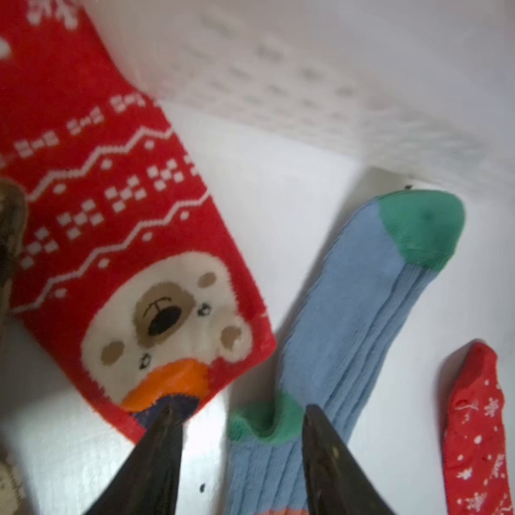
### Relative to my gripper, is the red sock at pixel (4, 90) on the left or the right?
left

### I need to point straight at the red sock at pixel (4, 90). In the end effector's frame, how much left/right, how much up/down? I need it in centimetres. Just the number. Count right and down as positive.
[-7.5, -9.1]

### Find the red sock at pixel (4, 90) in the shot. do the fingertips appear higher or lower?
Lower

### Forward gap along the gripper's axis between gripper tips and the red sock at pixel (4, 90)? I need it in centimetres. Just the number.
4.2

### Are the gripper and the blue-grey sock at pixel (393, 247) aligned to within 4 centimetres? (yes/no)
No

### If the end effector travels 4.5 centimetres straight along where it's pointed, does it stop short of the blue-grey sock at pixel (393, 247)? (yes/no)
Yes

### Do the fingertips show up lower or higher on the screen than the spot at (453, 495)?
Higher

